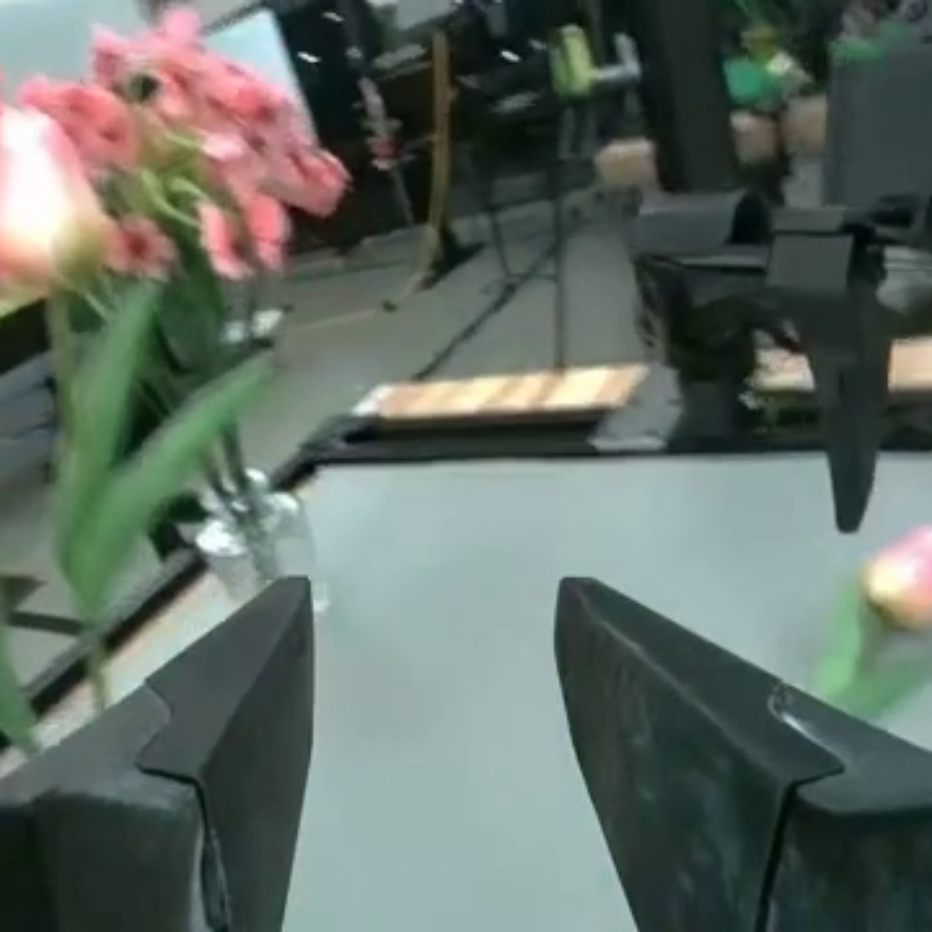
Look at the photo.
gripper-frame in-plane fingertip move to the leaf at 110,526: 3.4 inches left, then 1.9 inches down
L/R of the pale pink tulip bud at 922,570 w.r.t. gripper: right
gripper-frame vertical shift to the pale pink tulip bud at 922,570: 4.5 inches down
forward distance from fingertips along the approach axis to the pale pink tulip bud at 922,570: 9.5 inches
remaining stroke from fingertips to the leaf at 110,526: 5.5 inches
